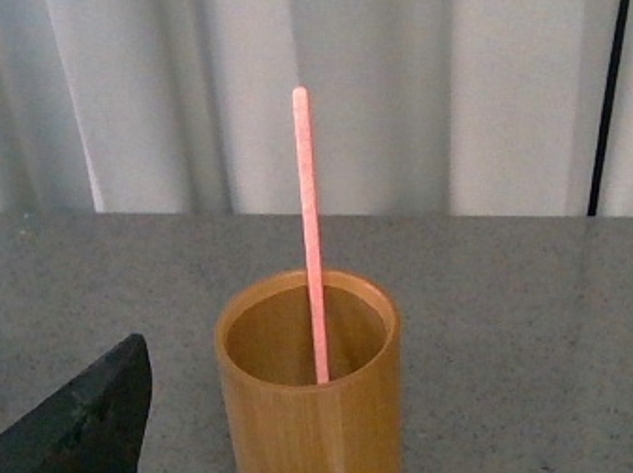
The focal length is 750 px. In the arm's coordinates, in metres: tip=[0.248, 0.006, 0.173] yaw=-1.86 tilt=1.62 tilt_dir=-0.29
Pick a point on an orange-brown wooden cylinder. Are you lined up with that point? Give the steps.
Orange-brown wooden cylinder: pixel (310, 453)
Where the gripper would land if lowered vertically: below the image
Gap right in the image: about -0.043 m
Gap up in the image: about 0.148 m
Image right, in the arm's axes = (cos(yaw), sin(yaw)) = (cos(-1.86), sin(-1.86)) = (-0.285, -0.958)
Image up, in the arm's axes = (-sin(yaw), cos(yaw)) = (0.958, -0.285)
Move = gap right * image right + gap up * image up = -0.043 * (-0.285, -0.958) + 0.148 * (0.958, -0.285) = (0.154, -0.001) m
Target = tip + move = (0.248, 0.006) + (0.154, -0.001) = (0.402, 0.005) m
Distance to move = sqrt(0.154^2 + (-0.001)^2) = 0.154 m
Lined up (within 0.02 m)? 0.154 >= 0.02, so no
